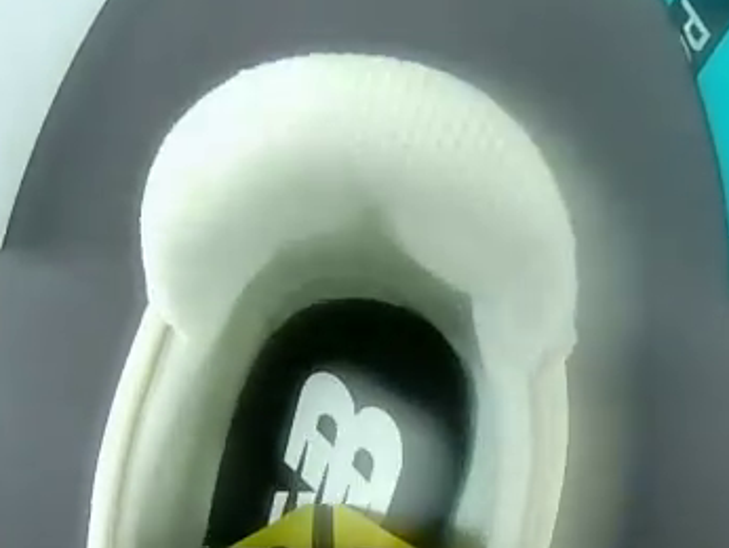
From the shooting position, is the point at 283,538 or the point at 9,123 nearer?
the point at 283,538

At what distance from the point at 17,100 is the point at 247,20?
10.8cm

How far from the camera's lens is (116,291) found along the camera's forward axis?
0.146m

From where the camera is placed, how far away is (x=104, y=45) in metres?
0.175

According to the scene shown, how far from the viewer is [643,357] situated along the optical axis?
141 mm

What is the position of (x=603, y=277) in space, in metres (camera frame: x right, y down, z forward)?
(0.088, -0.001, 0.148)

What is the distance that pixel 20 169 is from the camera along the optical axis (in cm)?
15.3

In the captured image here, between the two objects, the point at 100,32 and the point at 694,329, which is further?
the point at 100,32

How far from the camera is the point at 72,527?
0.407ft

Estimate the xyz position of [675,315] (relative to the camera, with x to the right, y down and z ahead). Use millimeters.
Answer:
(124, 11, 145)

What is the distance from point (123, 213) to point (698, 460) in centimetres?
24.9

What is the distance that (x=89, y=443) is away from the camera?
13.2 centimetres

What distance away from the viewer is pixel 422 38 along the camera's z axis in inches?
6.75

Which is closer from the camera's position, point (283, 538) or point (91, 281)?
point (283, 538)

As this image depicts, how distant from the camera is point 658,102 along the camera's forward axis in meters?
0.168

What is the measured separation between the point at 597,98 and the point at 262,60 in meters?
0.143

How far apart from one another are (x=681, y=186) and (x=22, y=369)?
29.0cm
